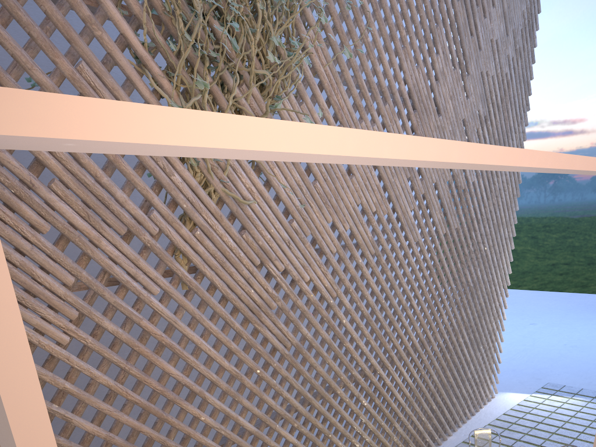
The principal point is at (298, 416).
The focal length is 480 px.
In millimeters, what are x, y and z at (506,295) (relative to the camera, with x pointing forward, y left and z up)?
(4682, -2040, 1180)

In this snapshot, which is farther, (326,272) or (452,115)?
(452,115)

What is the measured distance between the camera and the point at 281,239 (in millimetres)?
2070

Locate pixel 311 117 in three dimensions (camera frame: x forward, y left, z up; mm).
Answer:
(2057, -56, 1281)

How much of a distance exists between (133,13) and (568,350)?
6.58 m

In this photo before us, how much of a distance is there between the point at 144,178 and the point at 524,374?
463cm

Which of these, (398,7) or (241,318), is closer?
(241,318)

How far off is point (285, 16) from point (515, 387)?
4432 mm

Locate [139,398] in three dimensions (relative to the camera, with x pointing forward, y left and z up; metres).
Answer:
(1.68, 0.56, 0.06)

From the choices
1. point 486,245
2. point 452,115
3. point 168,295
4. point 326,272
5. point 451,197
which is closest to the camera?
point 168,295

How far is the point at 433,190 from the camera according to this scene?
10.0 ft

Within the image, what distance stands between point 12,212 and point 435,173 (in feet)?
8.44

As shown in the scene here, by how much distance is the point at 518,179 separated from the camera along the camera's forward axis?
429 centimetres

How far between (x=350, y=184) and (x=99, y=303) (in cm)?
165

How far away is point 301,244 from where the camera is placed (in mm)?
2173

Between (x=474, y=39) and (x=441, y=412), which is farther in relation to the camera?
(x=441, y=412)

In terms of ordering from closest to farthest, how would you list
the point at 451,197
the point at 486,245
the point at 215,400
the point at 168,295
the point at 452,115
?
the point at 168,295
the point at 215,400
the point at 452,115
the point at 451,197
the point at 486,245

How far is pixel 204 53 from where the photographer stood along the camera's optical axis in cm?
155

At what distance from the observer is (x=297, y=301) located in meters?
2.24

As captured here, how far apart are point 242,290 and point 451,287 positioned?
2.21 m

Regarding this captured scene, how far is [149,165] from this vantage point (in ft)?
5.05

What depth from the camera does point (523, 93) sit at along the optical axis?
3.92 meters

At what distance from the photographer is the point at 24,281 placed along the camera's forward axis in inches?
51.9
